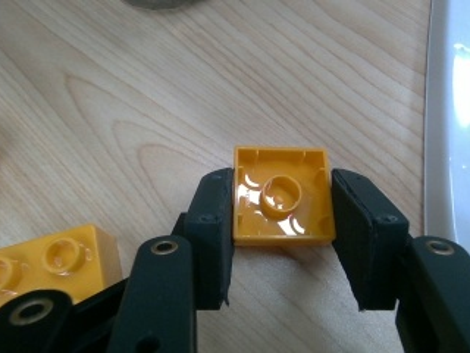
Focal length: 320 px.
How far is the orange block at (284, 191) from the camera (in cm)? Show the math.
True size: about 2.9 cm
Edge pixels: (284, 149), (284, 244)
Apparent size = 244 - 149 = 95 px
Distance = focal length * true size / apparent size = 320 * 2.9 / 95 = 9.8 cm
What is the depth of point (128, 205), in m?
0.111
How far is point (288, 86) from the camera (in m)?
0.137
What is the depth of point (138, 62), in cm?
13.5
